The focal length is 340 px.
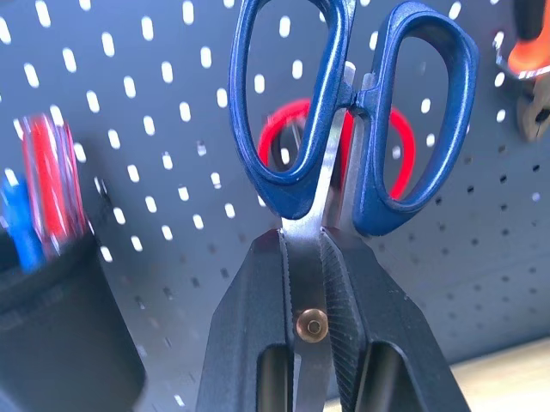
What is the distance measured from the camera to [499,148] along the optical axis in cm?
22.1

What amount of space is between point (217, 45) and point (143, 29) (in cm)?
3.8

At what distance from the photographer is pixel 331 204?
0.335ft

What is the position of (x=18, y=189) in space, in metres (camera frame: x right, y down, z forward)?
(-0.134, -0.010, 0.177)

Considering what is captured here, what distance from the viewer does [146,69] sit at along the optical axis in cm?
18.2

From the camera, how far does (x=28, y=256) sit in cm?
17.6

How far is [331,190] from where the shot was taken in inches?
4.00

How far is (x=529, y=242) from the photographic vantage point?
26.0 centimetres

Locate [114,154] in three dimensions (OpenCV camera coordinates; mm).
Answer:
(-94, -32, 200)

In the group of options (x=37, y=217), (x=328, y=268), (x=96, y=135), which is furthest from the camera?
(x=96, y=135)

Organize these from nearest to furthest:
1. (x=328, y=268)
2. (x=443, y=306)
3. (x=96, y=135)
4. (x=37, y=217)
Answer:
(x=328, y=268) < (x=37, y=217) < (x=96, y=135) < (x=443, y=306)

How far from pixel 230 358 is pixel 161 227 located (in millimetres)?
178

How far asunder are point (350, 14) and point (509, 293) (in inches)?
11.48

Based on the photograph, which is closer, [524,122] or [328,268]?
[328,268]

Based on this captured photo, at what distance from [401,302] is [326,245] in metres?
0.030

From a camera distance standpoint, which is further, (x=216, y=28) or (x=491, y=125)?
(x=491, y=125)

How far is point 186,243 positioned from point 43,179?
9.2 cm

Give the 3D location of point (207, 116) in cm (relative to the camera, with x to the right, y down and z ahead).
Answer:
(-3.8, -5.2, 19.4)

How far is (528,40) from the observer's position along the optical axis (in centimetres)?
16.8

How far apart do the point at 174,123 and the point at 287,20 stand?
82 millimetres

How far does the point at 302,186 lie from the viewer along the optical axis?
0.096 metres

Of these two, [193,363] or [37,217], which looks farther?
[193,363]

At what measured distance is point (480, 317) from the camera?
29.4 cm
